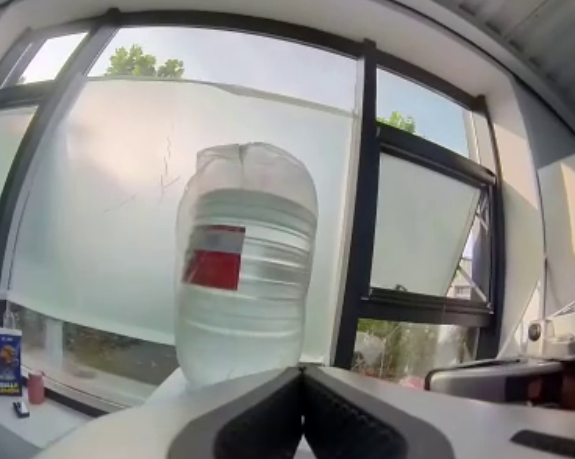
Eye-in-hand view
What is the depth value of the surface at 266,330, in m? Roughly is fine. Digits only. 0.34
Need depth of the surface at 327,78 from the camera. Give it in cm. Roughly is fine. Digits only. 120
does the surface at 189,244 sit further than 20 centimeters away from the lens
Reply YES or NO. YES.
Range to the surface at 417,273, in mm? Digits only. 1040
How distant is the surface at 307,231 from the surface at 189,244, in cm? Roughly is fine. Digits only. 21
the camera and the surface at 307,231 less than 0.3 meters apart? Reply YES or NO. NO.
